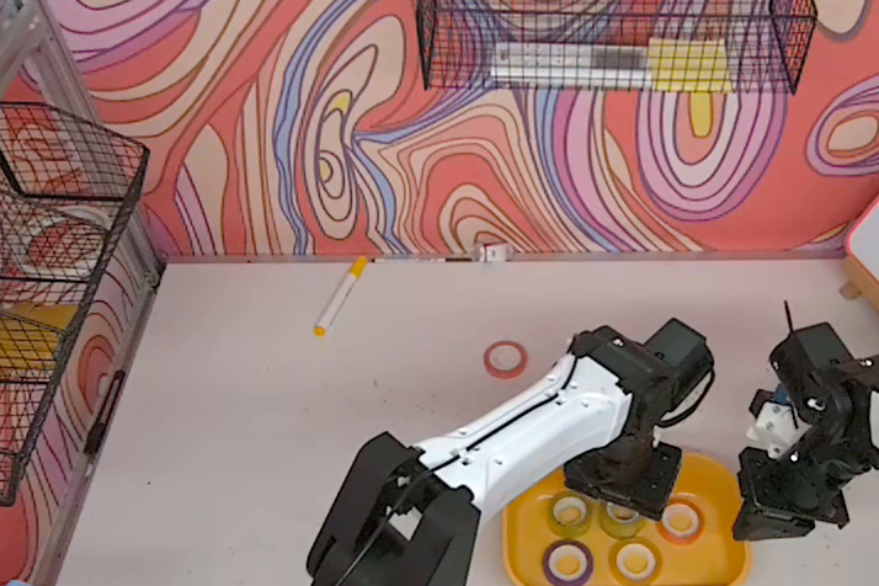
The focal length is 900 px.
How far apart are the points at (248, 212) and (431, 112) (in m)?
0.301
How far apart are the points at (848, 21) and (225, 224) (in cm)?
82.4
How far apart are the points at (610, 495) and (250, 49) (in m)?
0.646
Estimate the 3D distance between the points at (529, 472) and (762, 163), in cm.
69.1
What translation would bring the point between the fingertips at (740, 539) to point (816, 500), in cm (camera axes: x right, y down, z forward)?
4.5, -5.7, -10.3
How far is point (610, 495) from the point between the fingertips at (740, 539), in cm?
15.2
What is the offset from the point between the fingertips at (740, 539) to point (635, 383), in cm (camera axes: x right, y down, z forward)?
-12.7, -16.5, -20.9
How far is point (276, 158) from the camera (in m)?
1.141
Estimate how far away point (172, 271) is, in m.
1.242
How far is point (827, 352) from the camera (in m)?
0.781
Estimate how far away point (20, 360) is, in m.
0.745
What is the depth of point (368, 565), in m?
0.585
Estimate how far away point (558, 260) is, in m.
1.262
